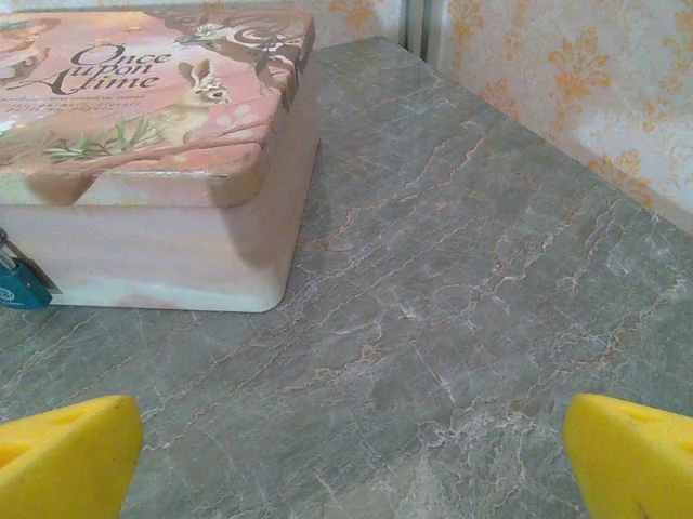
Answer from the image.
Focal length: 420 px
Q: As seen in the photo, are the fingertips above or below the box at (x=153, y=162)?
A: The fingertips appear below the box at (x=153, y=162) in the photo.
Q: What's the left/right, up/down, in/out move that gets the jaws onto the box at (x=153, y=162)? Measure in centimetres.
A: Reaching the box at (x=153, y=162) means the fingers travel 7.1cm to the left, 3.7cm up and 8.2cm forward.
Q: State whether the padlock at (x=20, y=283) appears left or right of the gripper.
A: Horizontally, the padlock at (x=20, y=283) is offset from the gripper to the left.
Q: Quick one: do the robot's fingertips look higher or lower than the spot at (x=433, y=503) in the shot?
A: The robot's fingertips are higher in the shot.
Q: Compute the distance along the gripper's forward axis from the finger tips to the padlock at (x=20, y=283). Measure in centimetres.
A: The approach-axis offset between the TCP and the padlock at (x=20, y=283) is 9.2cm.
